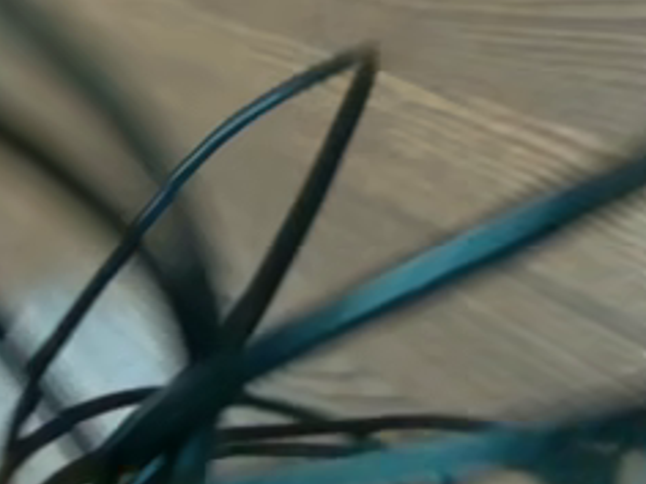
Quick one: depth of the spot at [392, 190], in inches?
20.5
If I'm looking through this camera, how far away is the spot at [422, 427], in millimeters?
483
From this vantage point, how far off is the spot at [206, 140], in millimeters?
637
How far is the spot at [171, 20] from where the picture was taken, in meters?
0.688
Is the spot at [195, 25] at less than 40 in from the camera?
Yes.
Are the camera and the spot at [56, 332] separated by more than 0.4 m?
Yes.
